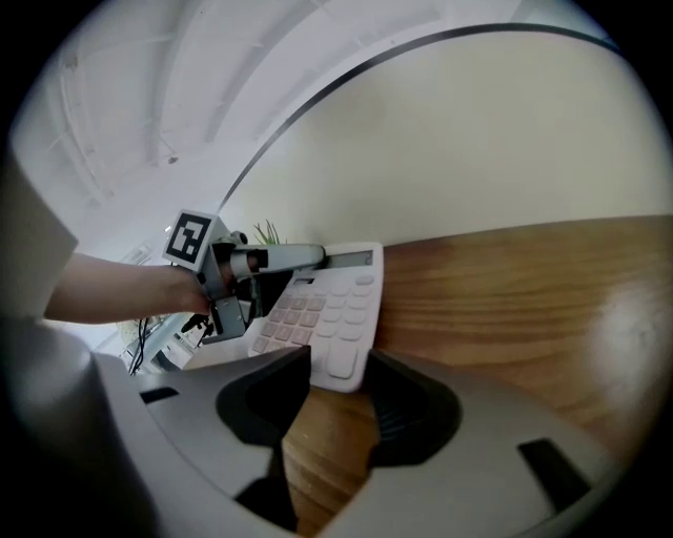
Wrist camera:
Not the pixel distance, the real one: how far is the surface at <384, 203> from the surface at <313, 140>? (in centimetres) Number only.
14.9
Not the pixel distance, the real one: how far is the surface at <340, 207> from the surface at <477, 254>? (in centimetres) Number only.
21.1
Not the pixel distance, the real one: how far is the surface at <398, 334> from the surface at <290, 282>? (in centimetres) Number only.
13.0
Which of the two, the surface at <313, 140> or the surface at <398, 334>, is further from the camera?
surface at <313, 140>
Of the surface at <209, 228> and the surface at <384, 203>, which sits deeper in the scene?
surface at <384, 203>
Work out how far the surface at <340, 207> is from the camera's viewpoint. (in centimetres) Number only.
25.9
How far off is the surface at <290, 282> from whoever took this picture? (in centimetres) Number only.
18.6
